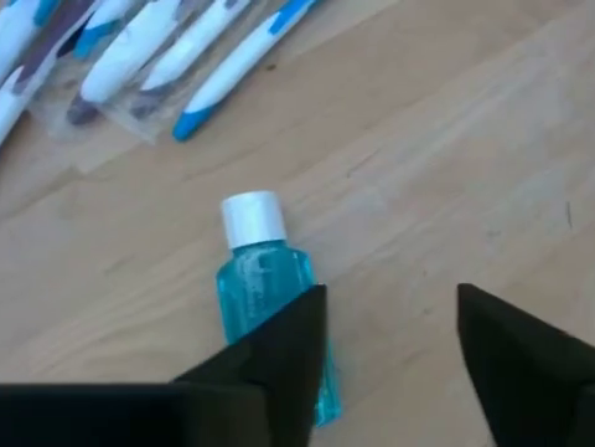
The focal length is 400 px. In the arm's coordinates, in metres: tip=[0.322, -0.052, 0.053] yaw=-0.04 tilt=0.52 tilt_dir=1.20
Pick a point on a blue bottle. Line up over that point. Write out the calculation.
Blue bottle: pixel (264, 278)
Going straight down, the gripper lands at: (348, 292)
Error right in the picture ≈ -0.034 m
Error up in the picture ≈ 0.006 m
Picture right, in the arm's axes = (cos(yaw), sin(yaw)) = (cos(-0.04), sin(-0.04)) = (0.999, -0.040)
Picture up, in the arm's axes = (-sin(yaw), cos(yaw)) = (0.040, 0.999)
Move = error right × picture right + error up × picture up = -0.034 × (0.999, -0.040) + 0.006 × (0.040, 0.999) = (-0.034, 0.007) m
New position = tip + move = (0.322, -0.052) + (-0.034, 0.007) = (0.288, -0.045) m
Distance to move = √((-0.034)² + 0.007²) = 0.035 m
Already lined up (within 0.02 m)? 0.035 ≥ 0.02, so no
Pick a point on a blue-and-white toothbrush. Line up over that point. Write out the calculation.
Blue-and-white toothbrush: pixel (278, 25)
Going straight down, the gripper lands at: (348, 292)
Error right in the picture ≈ -0.033 m
Error up in the picture ≈ 0.117 m
Picture right, in the arm's axes = (cos(yaw), sin(yaw)) = (cos(-0.04), sin(-0.04)) = (0.999, -0.040)
Picture up, in the arm's axes = (-sin(yaw), cos(yaw)) = (0.040, 0.999)
Move = error right × picture right + error up × picture up = -0.033 × (0.999, -0.040) + 0.117 × (0.040, 0.999) = (-0.028, 0.118) m
New position = tip + move = (0.322, -0.052) + (-0.028, 0.118) = (0.294, 0.066) m
Distance to move = √((-0.028)² + 0.118²) = 0.121 m
Already lined up (within 0.02 m)? 0.121 ≥ 0.02, so no
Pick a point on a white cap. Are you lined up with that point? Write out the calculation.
White cap: pixel (251, 209)
Going straight down, the gripper lands at: (348, 292)
Error right in the picture ≈ -0.040 m
Error up in the picture ≈ 0.031 m
Picture right, in the arm's axes = (cos(yaw), sin(yaw)) = (cos(-0.04), sin(-0.04)) = (0.999, -0.040)
Picture up, in the arm's axes = (-sin(yaw), cos(yaw)) = (0.040, 0.999)
Move = error right × picture right + error up × picture up = -0.040 × (0.999, -0.040) + 0.031 × (0.040, 0.999) = (-0.039, 0.033) m
New position = tip + move = (0.322, -0.052) + (-0.039, 0.033) = (0.283, -0.019) m
Distance to move = √((-0.039)² + 0.033²) = 0.051 m
Lined up (within 0.02 m)? 0.051 ≥ 0.02, so no
